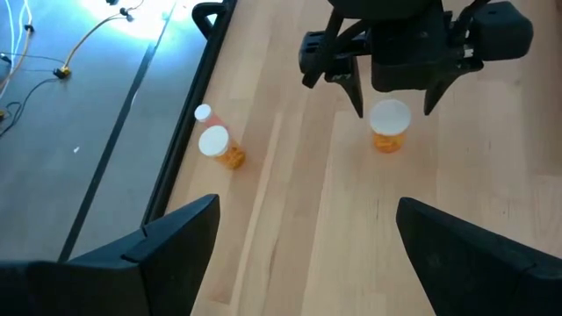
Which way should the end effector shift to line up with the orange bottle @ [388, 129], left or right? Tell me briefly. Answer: Right, I think.
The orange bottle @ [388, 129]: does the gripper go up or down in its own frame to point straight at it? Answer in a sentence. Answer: Go down.
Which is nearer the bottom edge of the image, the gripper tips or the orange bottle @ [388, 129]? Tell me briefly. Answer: The gripper tips are nearer the bottom of the image than the orange bottle @ [388, 129].
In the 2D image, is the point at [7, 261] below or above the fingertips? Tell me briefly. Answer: The point at [7, 261] appears below the fingertips in the 2D image.
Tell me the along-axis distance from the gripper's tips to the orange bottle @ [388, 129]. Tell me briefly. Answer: 222 millimetres ahead.
